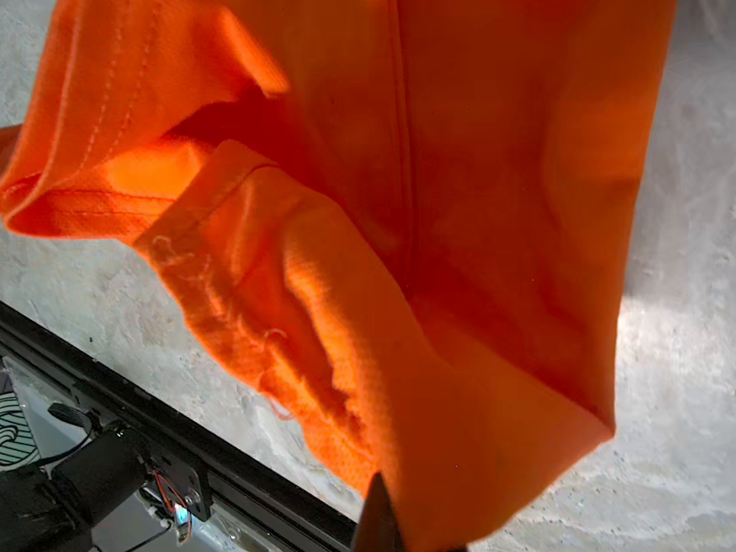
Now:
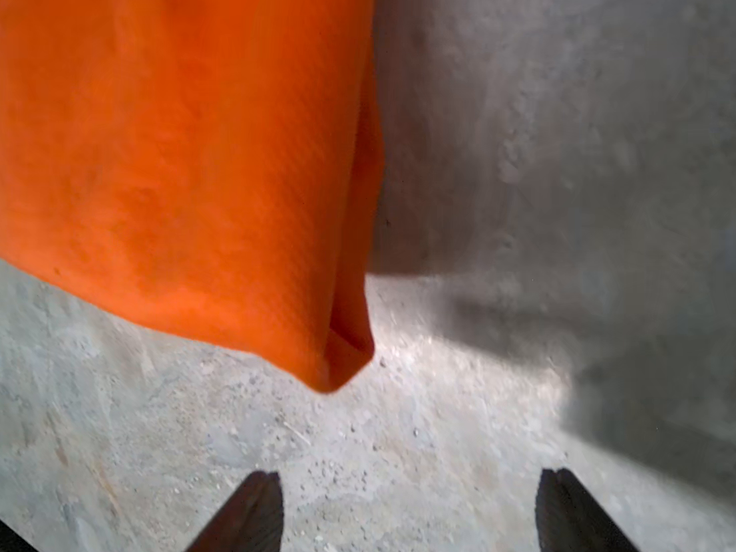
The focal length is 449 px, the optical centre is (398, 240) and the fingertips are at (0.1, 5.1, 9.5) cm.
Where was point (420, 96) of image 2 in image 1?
[679, 150]
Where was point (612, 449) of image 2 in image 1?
out of view
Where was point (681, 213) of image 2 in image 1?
out of view
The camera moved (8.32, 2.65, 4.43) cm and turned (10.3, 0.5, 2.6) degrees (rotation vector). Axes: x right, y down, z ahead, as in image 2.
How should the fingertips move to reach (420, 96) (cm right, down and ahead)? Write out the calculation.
In image 1: (679, 150)
Lens distortion: small
With the camera's turn undone = (679, 150) rotated by (-10.3, -0.5, -2.6) degrees = (665, 220)
Parallax in x = 665 - 420 = 245 px
Pixels from centre = 665 - 398 = 267 px
Depth = (focal length * move right - pixels from centre * move ahead) / parallax = (449 * 8.32 - 267 * 4.43) / 245 = (3735.68 - 1182.81) / 245 = 2552.87 / 245 = 10.4 cm
Right of the camera ~ 0.5 cm
Down from the camera ~ -3.1 cm
Offset = (right, down, depth) - fingertips = (0.5, -3.1, 10.4) - (0.1, 5.1, 9.5) = (0.4, -8.2, 0.9) cm
If I closed now, would that point be between the fingertips? no
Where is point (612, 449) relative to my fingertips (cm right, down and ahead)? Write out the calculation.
In image 1: out of view, so can't triangulate
Depth ~ 10.3 cm
Right of the camera ~ 4.9 cm
Down from the camera ~ 4.5 cm
Offset = (right, down, depth) - fingertips = (4.9, 4.5, 10.3) - (0.1, 5.1, 9.5) = (4.8, -0.6, 0.8) cm
If I closed now, would that point be between the fingertips? maybe
